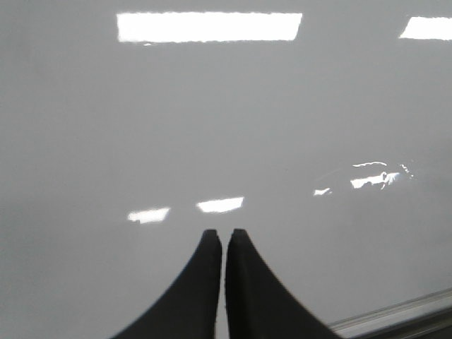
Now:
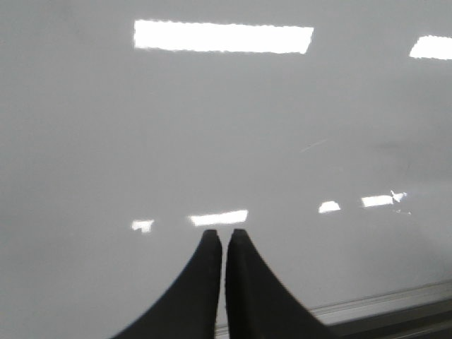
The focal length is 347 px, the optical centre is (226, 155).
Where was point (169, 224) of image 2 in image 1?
[142, 263]
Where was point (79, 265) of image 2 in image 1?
[49, 313]
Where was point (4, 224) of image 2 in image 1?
out of view
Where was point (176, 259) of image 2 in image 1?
[150, 299]
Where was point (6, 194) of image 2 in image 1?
out of view
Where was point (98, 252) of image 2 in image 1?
[69, 299]
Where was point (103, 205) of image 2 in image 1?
[71, 249]
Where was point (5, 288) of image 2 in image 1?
out of view
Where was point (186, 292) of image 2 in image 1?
on the gripper
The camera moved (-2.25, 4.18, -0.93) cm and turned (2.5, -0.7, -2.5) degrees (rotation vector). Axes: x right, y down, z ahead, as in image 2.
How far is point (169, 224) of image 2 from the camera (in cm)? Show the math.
Match in image 1: (142, 263)
Lens distortion: small
With the camera's turn undone = (142, 263) rotated by (-2.5, 0.7, 2.5) degrees = (140, 276)
Disparity in y = 276 − 224 = 52 px
Pixels from centre = 276 − 155 = 121 px
Depth = (focal length × move down − pixels from centre × move ahead) / disparity = (347 × 4.18 − 121 × (-0.93)) / 52 = (1450.46 − (-112.53)) / 52 = 1562.99 / 52 = 30.1 cm
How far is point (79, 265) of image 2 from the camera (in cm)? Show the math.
Match in image 1: (49, 313)
Lens distortion: small
With the camera's turn undone = (49, 313) rotated by (-2.5, 0.7, 2.5) degrees = (44, 323)
Disparity in y = 323 − 265 = 58 px
Pixels from centre = 323 − 155 = 168 px
Depth = (focal length × move down − pixels from centre × move ahead) / disparity = (347 × 4.18 − 168 × (-0.93)) / 58 = (1450.46 − (-156.24)) / 58 = 1606.7 / 58 = 27.7 cm
